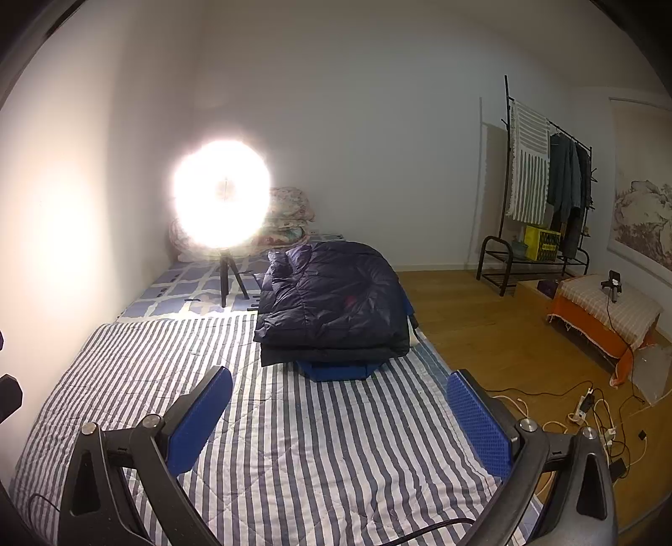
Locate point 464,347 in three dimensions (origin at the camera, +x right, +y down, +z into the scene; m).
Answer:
(0.598, 0.285, 1.093)

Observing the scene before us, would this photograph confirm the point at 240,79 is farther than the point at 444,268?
No

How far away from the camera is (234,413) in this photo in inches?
15.37

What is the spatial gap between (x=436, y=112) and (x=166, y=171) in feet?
6.27

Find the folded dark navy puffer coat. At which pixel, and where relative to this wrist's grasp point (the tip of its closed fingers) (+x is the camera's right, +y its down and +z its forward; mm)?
(336,307), offset (-2, 0, 350)

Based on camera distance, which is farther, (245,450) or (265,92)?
(265,92)

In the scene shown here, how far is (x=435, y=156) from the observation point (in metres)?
1.72

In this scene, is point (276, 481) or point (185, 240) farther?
point (185, 240)

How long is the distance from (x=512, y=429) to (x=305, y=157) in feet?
5.78

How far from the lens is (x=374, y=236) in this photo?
1.85 metres

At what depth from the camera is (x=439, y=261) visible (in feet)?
6.70

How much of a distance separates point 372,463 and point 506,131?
2740 mm

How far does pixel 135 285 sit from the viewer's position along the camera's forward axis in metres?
0.77

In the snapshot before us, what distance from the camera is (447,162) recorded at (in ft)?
5.76

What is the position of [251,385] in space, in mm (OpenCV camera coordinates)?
(-165, 189, 456)

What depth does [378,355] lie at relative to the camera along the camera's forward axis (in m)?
0.45

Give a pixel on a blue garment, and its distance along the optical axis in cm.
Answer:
(338, 372), 47.0 cm

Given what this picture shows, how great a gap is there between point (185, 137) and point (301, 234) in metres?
0.99

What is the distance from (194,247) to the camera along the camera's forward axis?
111.7cm
